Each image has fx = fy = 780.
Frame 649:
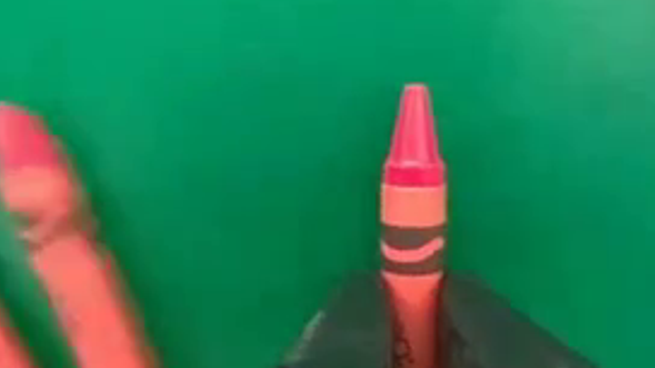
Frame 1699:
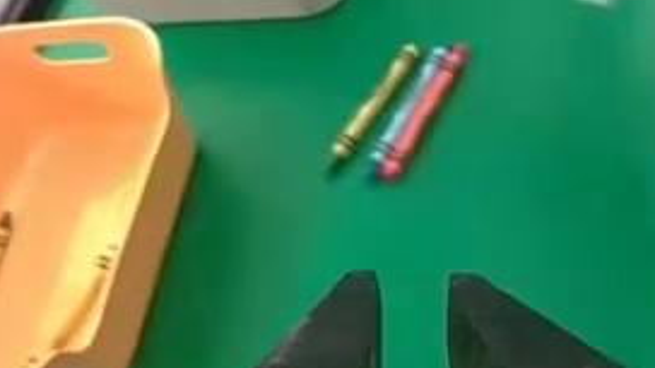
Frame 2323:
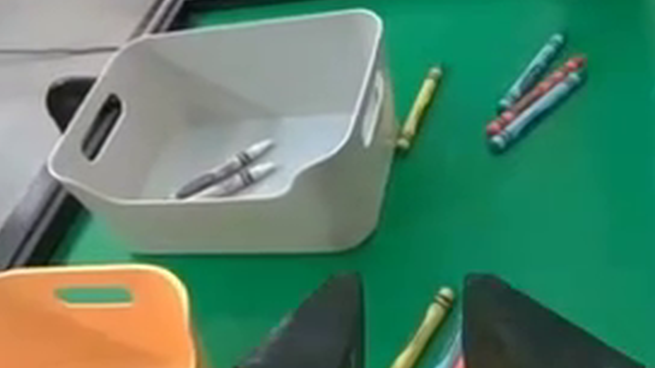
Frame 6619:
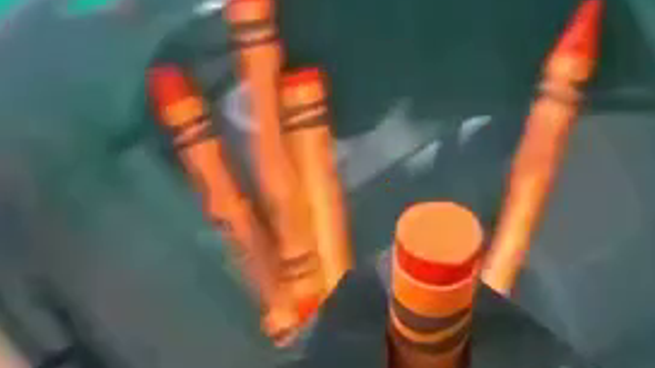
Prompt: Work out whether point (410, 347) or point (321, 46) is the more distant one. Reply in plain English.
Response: Between point (410, 347) and point (321, 46), the more distant from the lens is point (321, 46).

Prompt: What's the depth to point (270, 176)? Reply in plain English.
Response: The distance between the lens and point (270, 176) is 0.188 meters.

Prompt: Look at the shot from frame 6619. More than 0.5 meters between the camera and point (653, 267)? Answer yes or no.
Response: no

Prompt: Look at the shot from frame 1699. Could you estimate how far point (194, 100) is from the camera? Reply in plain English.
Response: From the lens, point (194, 100) is about 0.469 meters away.

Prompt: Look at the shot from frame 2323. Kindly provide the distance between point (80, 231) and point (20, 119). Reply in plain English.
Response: Point (80, 231) and point (20, 119) sit about 1.981 meters from each other.

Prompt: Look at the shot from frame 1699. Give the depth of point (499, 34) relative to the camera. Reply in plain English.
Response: Point (499, 34) has a depth from the camera of 0.425 meters.

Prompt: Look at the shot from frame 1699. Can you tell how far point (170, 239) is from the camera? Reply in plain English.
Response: The distance between the lens and point (170, 239) is 0.418 meters.

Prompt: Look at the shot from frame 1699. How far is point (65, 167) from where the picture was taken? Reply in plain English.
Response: The camera sees point (65, 167) at a depth of 0.464 meters.

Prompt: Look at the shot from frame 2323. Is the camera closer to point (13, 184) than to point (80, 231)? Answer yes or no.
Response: no

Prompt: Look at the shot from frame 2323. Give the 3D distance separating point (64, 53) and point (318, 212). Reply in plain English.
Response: Point (318, 212) lies at a distance from point (64, 53) of about 2.339 meters.

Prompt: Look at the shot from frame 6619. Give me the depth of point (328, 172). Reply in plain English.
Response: The image puts point (328, 172) at a depth of 0.187 meters.

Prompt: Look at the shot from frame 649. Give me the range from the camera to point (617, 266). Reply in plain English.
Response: The distance between the lens and point (617, 266) is 0.111 meters.

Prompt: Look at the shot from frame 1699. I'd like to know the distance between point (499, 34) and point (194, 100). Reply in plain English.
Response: Straight-line distance, point (499, 34) to point (194, 100): 0.182 meters.

